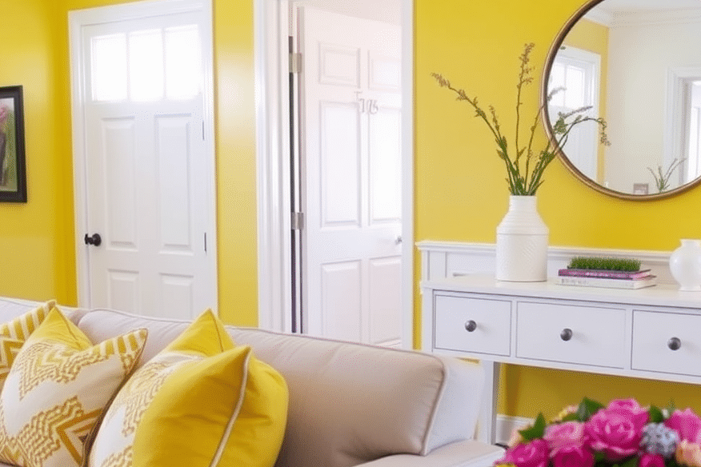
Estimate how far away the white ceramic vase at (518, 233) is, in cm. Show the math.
Opposite edges: (523, 195), (520, 281)
Real span ≈ 31.4 cm
Apparent span = √((523 − 520)² + (281 − 195)²) = 86 px
Focal length ≈ 1150 px
Depth = focal length × real span ÷ apparent span = 1150 × 31.4 ÷ 86 = 419.9 cm
